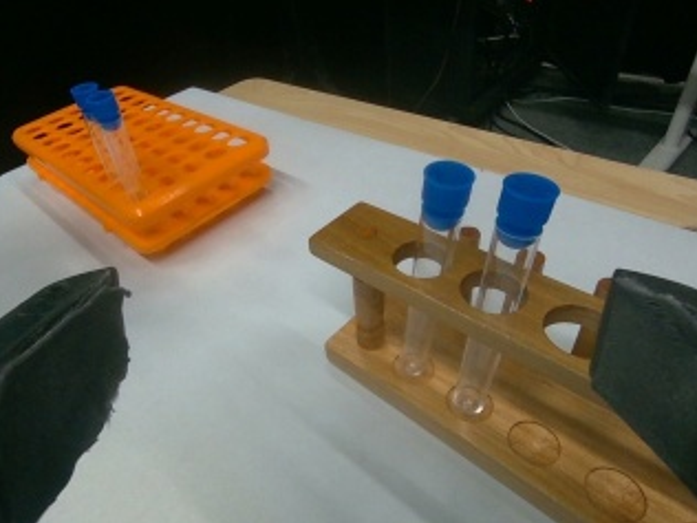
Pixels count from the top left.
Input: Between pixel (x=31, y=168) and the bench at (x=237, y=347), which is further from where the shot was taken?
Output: pixel (x=31, y=168)
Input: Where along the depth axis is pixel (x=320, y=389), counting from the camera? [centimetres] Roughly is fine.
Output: about 25 cm
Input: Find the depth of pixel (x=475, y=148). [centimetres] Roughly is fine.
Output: about 46 cm
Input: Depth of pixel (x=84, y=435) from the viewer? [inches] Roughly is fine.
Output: about 3 in
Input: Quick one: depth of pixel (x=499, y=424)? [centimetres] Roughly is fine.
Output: about 21 cm
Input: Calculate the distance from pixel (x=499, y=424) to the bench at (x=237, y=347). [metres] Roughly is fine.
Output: about 0.14 m
